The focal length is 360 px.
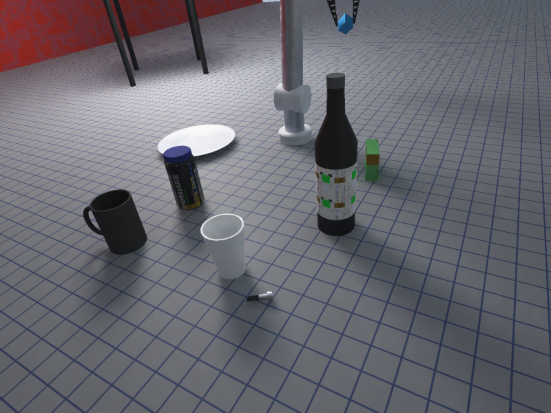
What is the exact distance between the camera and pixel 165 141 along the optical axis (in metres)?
1.153

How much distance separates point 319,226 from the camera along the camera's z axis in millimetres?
726

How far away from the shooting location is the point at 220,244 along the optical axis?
0.583 meters

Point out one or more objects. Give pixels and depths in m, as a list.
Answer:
- cup (228,248): 0.590 m
- mug (117,221): 0.685 m
- bottle (336,164): 0.620 m
- box (372,160): 0.834 m

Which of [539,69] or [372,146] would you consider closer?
[372,146]

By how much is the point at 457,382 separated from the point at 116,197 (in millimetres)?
672

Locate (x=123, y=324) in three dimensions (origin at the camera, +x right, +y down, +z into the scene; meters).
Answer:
(-0.246, 0.192, 0.581)

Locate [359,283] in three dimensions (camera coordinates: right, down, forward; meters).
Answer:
(0.141, 0.131, 0.603)

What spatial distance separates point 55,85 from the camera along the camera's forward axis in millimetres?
2048

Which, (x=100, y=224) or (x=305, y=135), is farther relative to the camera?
(x=305, y=135)

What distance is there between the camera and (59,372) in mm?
520

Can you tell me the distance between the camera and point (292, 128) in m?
1.057

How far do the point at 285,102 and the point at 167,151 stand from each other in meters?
0.385

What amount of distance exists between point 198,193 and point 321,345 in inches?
18.00

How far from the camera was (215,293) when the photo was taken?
617 millimetres

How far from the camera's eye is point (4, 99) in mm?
1886

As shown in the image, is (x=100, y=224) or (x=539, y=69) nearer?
(x=100, y=224)

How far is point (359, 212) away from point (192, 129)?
0.703m
